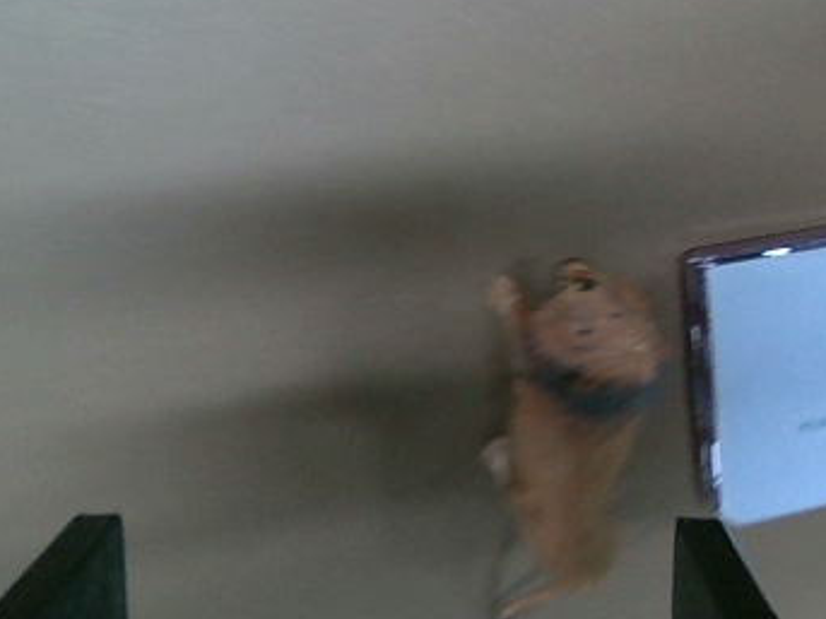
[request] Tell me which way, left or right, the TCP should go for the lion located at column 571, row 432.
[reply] right
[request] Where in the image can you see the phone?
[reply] column 807, row 369
